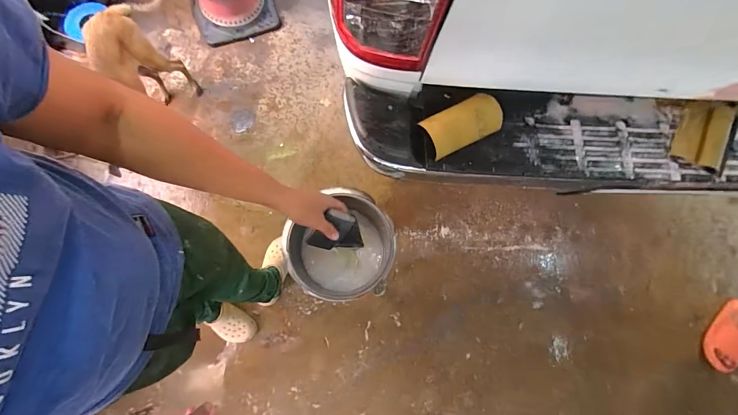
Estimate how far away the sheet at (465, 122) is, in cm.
59.8
